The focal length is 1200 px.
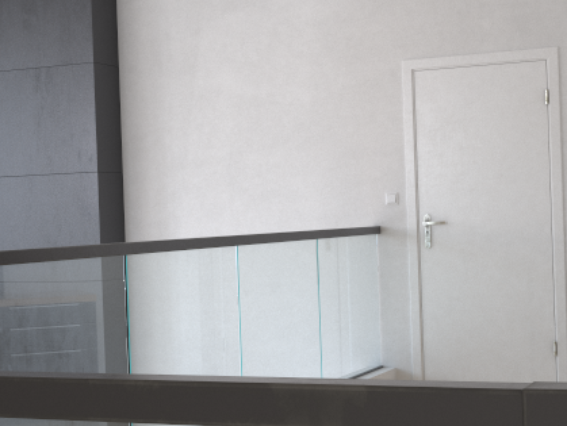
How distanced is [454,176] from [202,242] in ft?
8.13

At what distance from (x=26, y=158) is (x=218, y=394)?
23.6 feet

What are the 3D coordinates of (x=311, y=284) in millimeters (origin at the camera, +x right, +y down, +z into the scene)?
(157, 395, 6599)

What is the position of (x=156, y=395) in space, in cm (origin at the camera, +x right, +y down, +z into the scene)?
(-14, 21, 136)

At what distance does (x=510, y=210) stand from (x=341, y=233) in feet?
3.56

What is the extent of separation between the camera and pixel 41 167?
826 centimetres

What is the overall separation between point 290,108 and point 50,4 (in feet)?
5.98

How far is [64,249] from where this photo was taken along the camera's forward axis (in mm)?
4413

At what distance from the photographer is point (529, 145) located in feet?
23.6

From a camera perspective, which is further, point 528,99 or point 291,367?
point 528,99

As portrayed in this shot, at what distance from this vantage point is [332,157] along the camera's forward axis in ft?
25.4

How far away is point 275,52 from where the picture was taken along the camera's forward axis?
7883mm

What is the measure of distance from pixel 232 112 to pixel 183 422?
22.1 feet

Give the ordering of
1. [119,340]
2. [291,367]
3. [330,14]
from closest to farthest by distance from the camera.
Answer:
1. [119,340]
2. [291,367]
3. [330,14]

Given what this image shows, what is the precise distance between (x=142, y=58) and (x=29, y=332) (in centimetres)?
432

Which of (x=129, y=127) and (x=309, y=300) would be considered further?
(x=129, y=127)

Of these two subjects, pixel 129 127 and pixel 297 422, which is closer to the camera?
pixel 297 422

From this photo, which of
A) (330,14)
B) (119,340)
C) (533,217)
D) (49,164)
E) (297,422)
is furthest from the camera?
(49,164)

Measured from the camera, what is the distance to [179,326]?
523 centimetres

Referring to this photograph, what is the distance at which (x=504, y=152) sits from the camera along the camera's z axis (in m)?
7.27

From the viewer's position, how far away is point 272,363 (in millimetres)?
6097

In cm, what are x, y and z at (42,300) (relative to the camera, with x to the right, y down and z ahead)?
(-86, 32, 432)

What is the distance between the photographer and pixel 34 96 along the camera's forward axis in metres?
8.27
